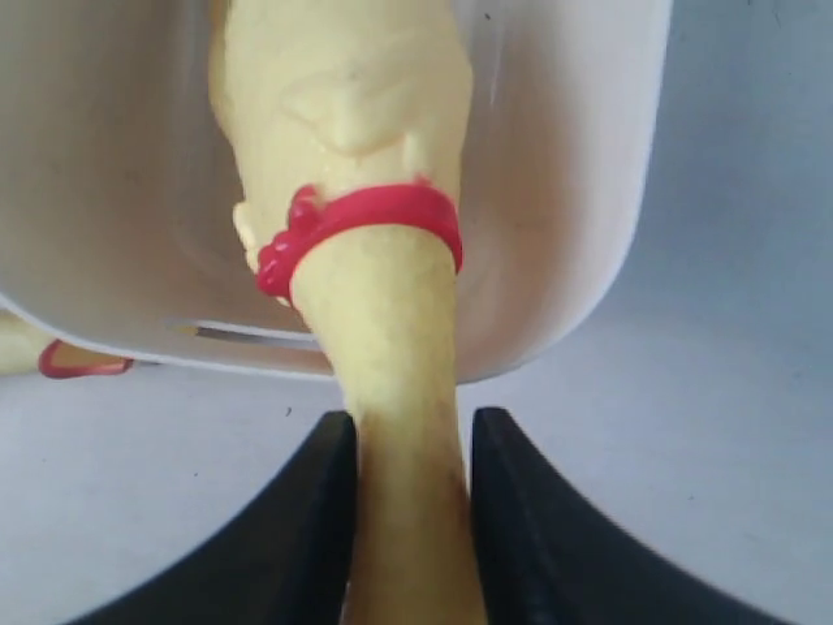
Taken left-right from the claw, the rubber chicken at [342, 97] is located 14 mm to the left.
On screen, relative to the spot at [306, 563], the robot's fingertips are higher.
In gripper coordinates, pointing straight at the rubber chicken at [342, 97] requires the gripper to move up.
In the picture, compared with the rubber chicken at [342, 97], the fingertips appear lower.
